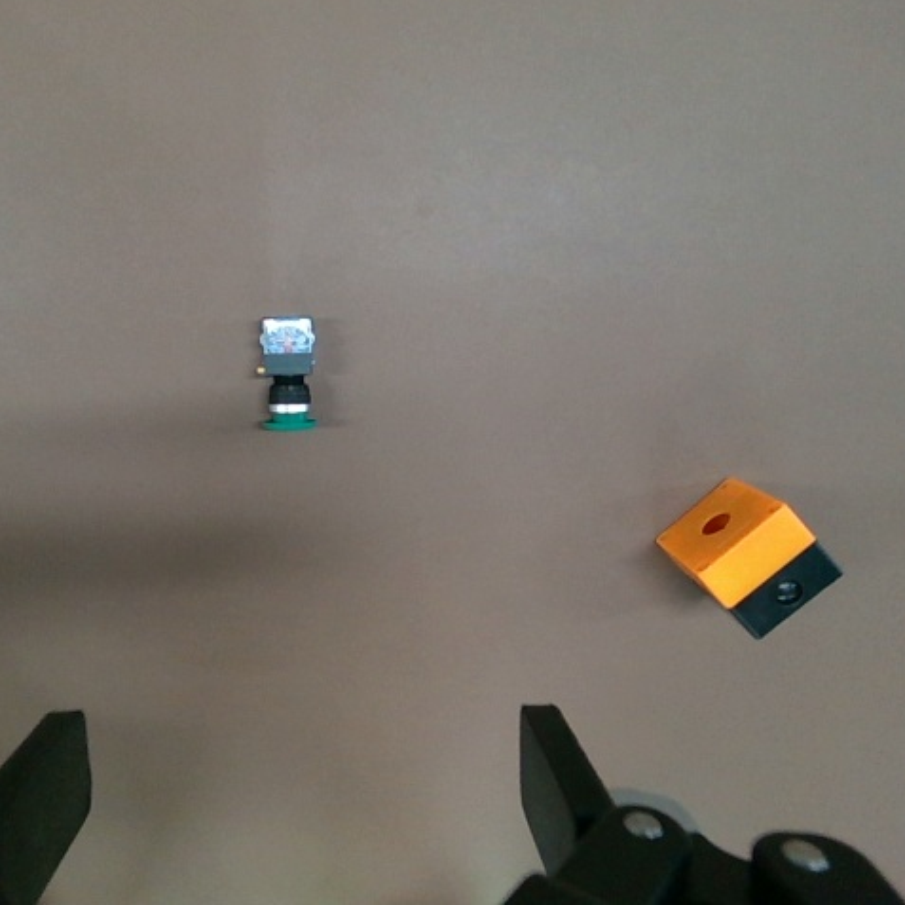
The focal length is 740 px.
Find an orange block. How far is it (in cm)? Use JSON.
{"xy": [748, 554], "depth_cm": 47.4}
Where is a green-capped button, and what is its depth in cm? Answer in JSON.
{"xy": [291, 384], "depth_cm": 50.7}
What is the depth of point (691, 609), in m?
0.561
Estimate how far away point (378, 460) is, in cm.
54.0
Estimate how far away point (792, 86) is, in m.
0.481
